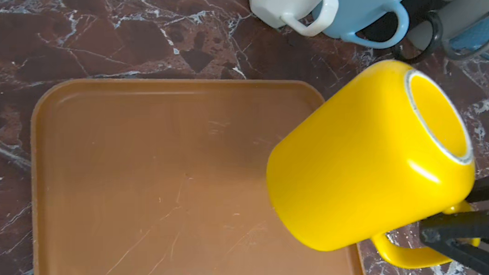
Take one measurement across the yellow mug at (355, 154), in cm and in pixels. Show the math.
Physical span ≈ 10.1 cm
Edge pixels: (282, 140), (474, 179)
Span in pixels = √((474 − 282)² + (179 − 140)²) = 196 px
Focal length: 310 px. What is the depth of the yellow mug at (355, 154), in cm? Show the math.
Depth = focal length × physical span ÷ span in pixels = 310 × 10.1 ÷ 196 = 16.0 cm
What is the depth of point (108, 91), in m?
0.26
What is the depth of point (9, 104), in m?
0.23
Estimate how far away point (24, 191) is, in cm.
22.5
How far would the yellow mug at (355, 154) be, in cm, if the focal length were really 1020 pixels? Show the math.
Depth = focal length × physical span ÷ span in pixels = 1020 × 10.1 ÷ 196 = 52.6 cm
